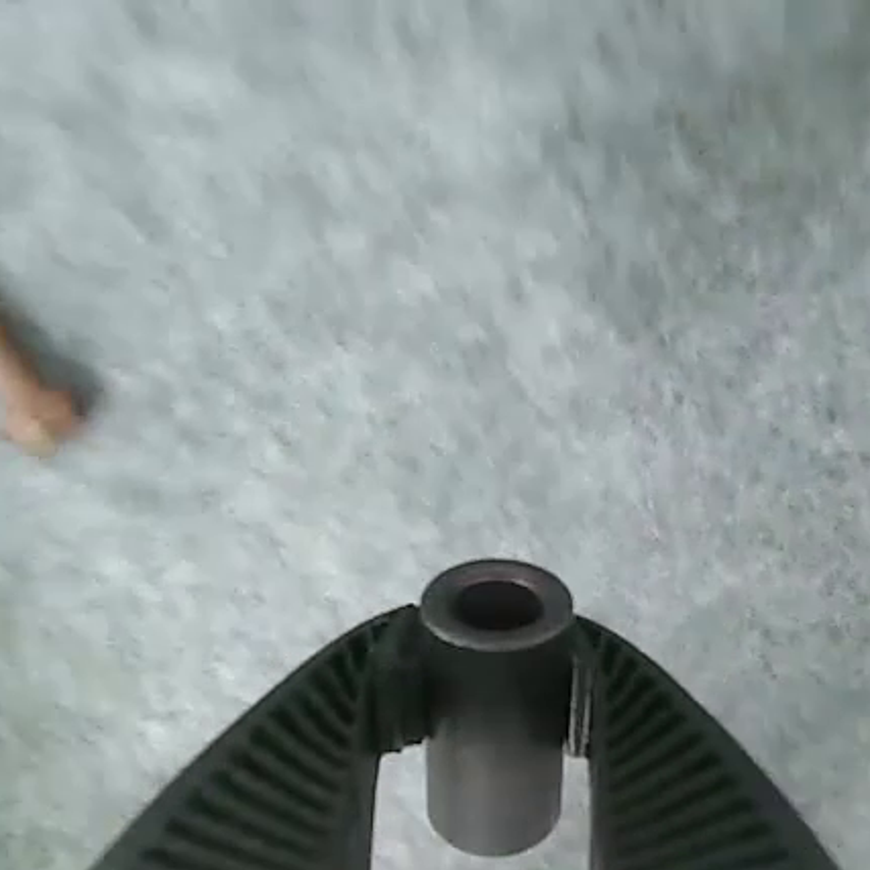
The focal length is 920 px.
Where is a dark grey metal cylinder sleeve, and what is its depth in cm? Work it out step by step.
Pixel: (508, 748)
Edges: (430, 708), (567, 708)
Size in pixels = 567 − 430 = 137 px
Physical size ≈ 1.8 cm
Depth = focal length × physical size ÷ size in pixels = 920 × 1.8 ÷ 137 = 12.1 cm
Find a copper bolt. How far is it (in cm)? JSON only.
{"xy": [41, 416], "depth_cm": 20.1}
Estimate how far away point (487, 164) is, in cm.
19.2
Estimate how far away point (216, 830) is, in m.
0.09
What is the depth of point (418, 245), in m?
0.20
